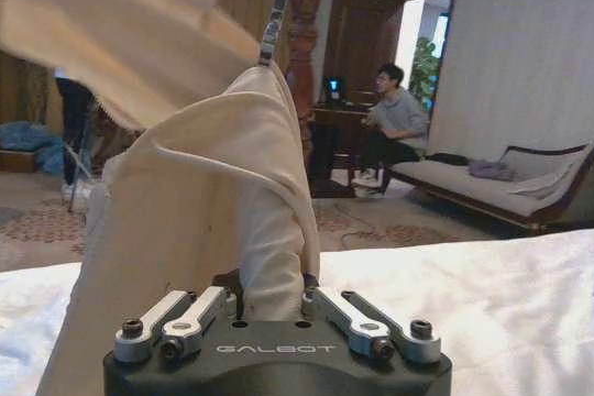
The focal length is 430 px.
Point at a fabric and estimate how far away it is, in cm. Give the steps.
Position in the image: (397, 114)
Edge pixels: (381, 99), (426, 136)
Apparent size = sqrt((426 - 381)^2 + (136 - 99)^2) = 58 px
True size ≈ 50.4 cm
Distance from the camera = focal length * true size / apparent size = 430 * 50.4 / 58 = 373.7 cm
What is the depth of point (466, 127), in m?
4.127
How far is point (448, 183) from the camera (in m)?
3.426
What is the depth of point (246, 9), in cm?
525.7
